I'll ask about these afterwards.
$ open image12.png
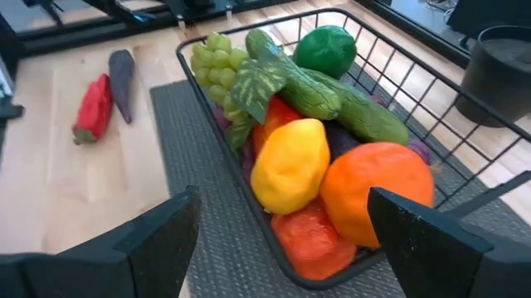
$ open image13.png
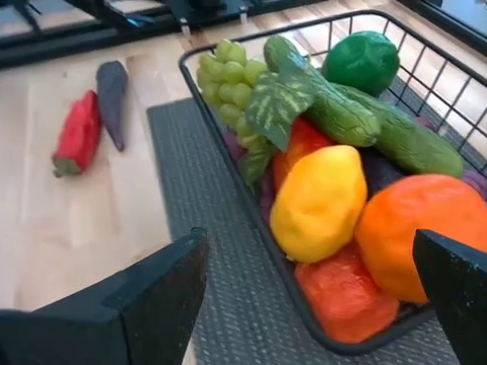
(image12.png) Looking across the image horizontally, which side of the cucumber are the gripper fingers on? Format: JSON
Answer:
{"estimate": "left"}
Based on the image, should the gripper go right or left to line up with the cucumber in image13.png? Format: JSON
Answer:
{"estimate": "right"}
